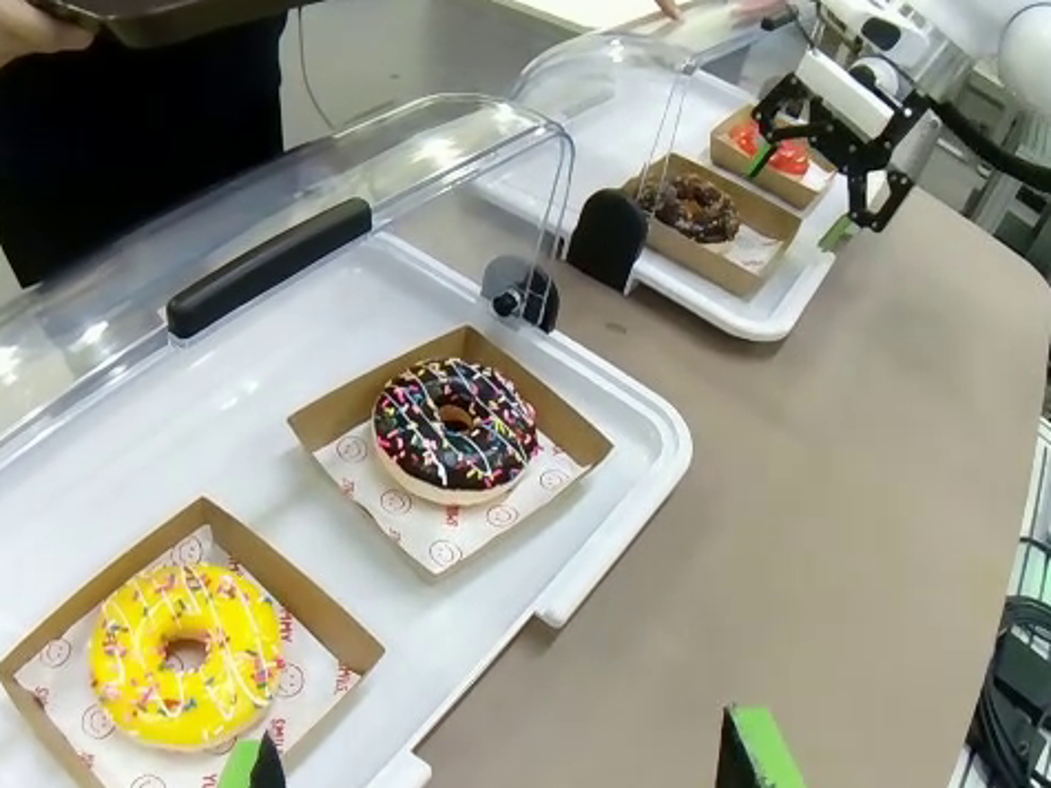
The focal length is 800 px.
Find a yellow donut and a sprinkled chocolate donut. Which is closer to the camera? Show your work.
Yellow donut: at (167, 704), depth ≈ 33.1 cm
Sprinkled chocolate donut: at (452, 426), depth ≈ 45.1 cm
Comparison: 33.1 < 45.1
Answer: yellow donut
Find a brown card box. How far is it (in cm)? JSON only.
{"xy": [290, 587], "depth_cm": 38.7}
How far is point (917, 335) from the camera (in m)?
0.655
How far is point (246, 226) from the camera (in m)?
0.292
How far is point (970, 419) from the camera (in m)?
0.601
